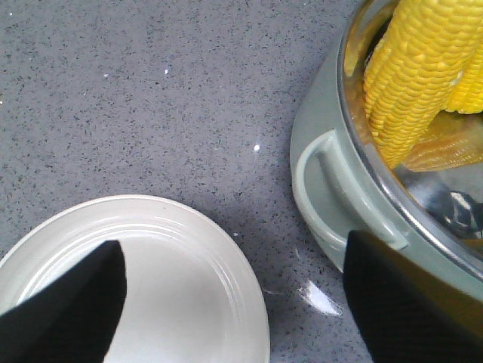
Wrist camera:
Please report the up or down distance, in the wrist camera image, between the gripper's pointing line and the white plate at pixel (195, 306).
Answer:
4.9 in down
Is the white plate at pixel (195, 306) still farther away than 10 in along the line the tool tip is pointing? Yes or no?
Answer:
no
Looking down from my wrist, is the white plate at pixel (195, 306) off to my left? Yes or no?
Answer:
yes
